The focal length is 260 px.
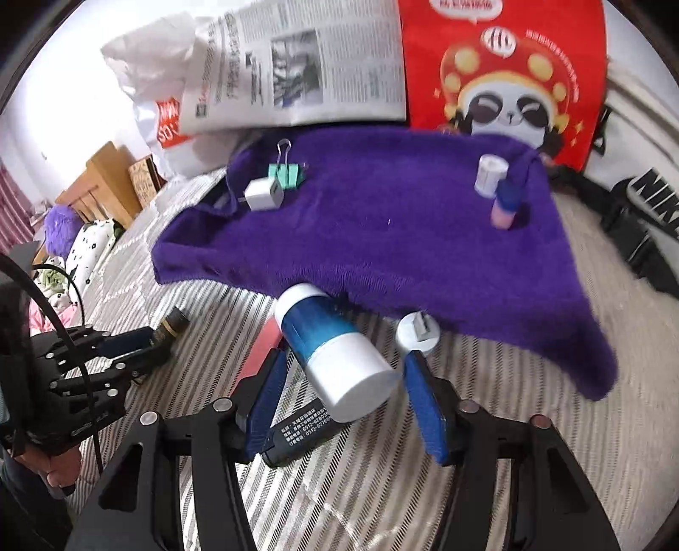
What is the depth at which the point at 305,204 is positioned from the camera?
0.240 metres

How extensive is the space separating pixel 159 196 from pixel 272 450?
46.7cm

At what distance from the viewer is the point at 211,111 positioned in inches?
8.72

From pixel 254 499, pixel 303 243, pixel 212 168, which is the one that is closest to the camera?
pixel 254 499

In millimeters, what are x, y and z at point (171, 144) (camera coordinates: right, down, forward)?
(-257, -212, 280)

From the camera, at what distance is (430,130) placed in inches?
9.72

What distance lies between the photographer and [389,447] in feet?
0.392

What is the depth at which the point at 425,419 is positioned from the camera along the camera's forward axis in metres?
0.081

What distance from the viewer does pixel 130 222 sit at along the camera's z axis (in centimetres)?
65.5

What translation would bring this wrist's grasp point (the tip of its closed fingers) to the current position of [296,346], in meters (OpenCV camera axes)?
(-0.024, -0.008, -0.007)

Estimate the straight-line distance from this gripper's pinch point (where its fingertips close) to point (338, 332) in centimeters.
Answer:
1.9

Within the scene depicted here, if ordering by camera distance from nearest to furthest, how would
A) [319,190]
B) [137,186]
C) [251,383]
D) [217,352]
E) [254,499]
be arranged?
1. [251,383]
2. [254,499]
3. [217,352]
4. [319,190]
5. [137,186]

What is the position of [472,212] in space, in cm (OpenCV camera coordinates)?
(11.1, -6.5, 20.2)

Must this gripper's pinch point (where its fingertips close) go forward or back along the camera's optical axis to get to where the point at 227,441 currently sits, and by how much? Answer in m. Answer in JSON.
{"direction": "back", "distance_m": 0.066}

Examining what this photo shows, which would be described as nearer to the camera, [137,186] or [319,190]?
[319,190]

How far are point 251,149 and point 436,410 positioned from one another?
1.082ft

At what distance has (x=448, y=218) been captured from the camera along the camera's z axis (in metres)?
0.201

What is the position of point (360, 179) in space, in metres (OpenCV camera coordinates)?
(0.015, -0.111, 0.250)

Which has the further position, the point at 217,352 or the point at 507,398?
the point at 217,352

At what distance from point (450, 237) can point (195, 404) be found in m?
0.226

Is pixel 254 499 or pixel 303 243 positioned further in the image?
pixel 303 243

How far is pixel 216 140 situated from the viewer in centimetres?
30.3

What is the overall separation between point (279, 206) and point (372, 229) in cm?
10.0

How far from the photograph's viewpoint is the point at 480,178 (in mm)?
207

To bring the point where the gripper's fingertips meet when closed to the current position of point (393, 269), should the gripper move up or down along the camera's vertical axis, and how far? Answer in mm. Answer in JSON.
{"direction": "up", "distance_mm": 49}

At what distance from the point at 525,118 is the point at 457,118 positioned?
0.257ft

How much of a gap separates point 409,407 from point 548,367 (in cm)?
9.4
